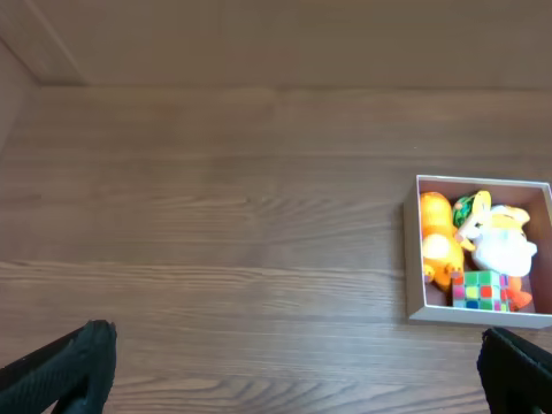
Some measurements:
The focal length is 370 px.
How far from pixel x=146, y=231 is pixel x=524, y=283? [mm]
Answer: 601 mm
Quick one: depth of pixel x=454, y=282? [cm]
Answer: 50.4 cm
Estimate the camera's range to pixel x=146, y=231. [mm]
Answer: 629 mm
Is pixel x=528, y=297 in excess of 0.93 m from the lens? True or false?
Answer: false
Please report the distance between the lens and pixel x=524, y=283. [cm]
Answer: 53.9 cm
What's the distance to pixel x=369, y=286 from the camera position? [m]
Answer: 0.559 m
